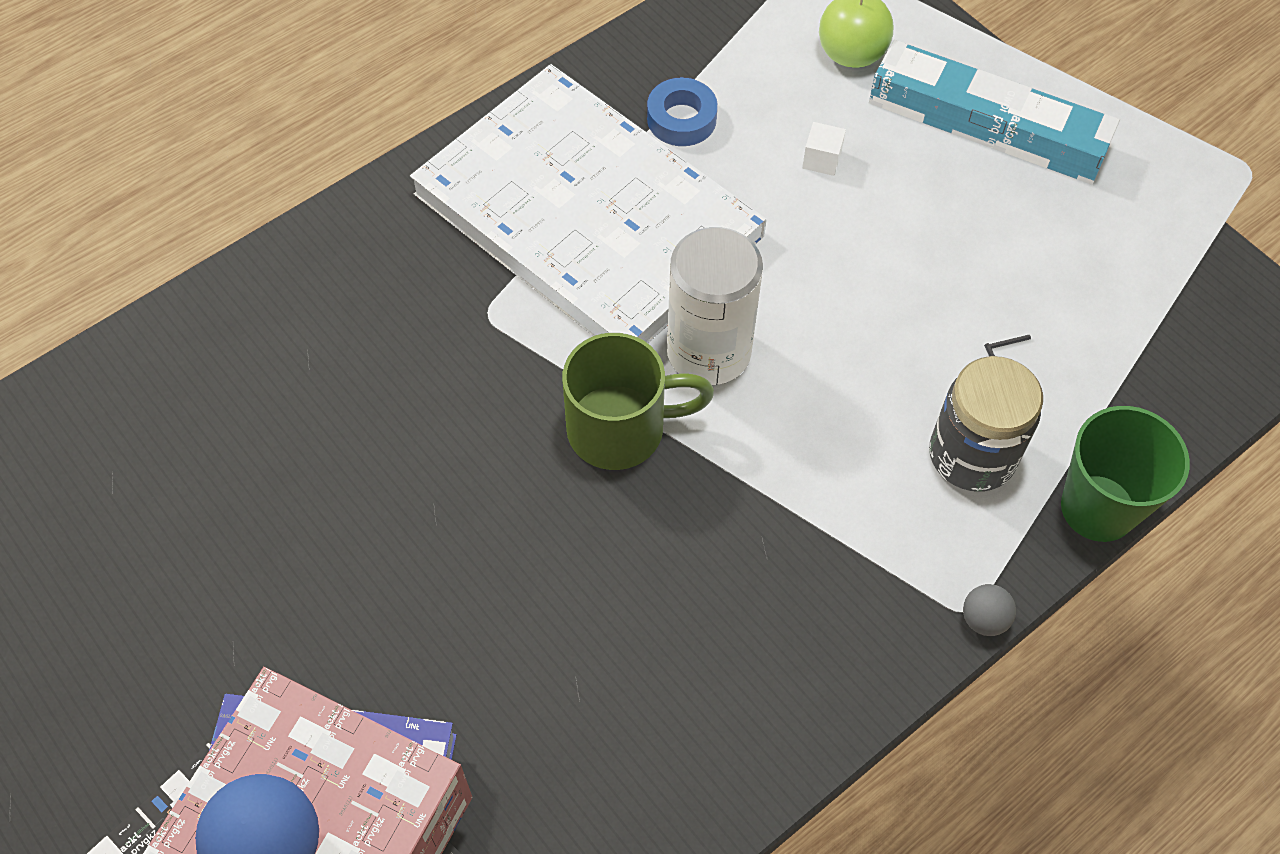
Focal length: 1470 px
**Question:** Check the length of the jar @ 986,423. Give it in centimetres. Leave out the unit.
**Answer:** 10.5

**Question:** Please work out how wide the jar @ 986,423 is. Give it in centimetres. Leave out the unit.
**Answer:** 6.4

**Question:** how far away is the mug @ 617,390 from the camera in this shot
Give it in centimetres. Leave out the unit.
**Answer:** 112.4

